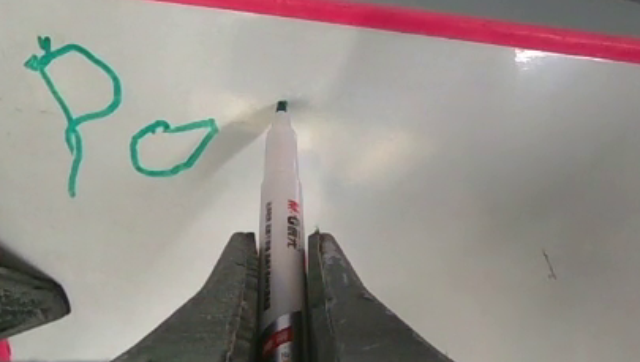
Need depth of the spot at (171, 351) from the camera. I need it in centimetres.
8.1
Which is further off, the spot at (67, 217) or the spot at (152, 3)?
spot at (67, 217)
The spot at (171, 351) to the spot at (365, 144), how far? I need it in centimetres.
12.0
